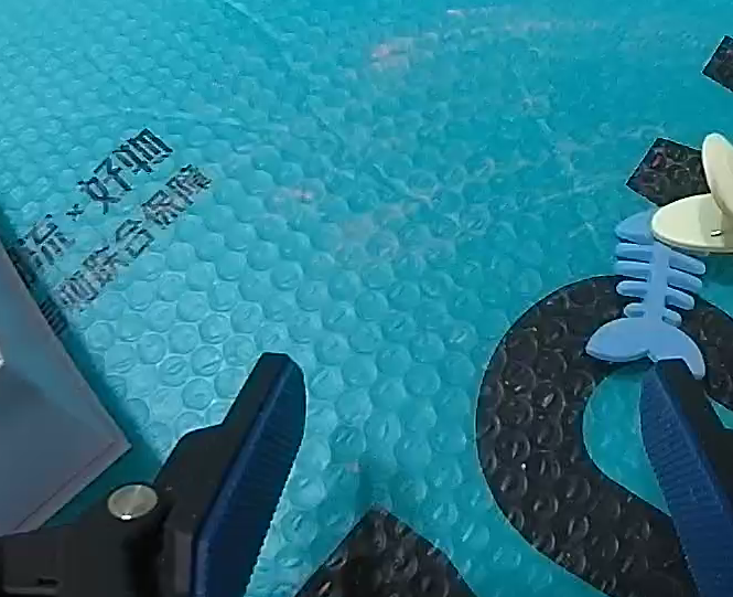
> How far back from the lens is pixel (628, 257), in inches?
6.8 inches from the camera.
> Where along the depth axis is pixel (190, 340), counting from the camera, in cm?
Close to 16.8 centimetres.
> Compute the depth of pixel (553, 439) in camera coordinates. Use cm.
15.5 centimetres or so.
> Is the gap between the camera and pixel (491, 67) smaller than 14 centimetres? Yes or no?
No.
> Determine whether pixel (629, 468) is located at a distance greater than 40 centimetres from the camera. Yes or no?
No.
